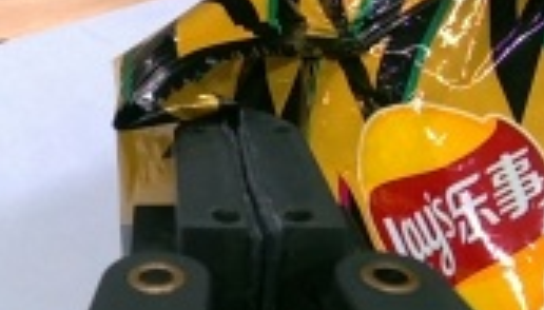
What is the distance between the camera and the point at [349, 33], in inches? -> 7.0 in
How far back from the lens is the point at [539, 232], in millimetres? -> 177 mm
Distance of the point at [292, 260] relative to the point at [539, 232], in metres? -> 0.115 m
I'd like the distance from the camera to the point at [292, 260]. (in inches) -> 3.1 in
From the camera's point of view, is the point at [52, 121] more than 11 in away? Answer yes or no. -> yes
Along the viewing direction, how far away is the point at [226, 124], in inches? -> 5.7 in
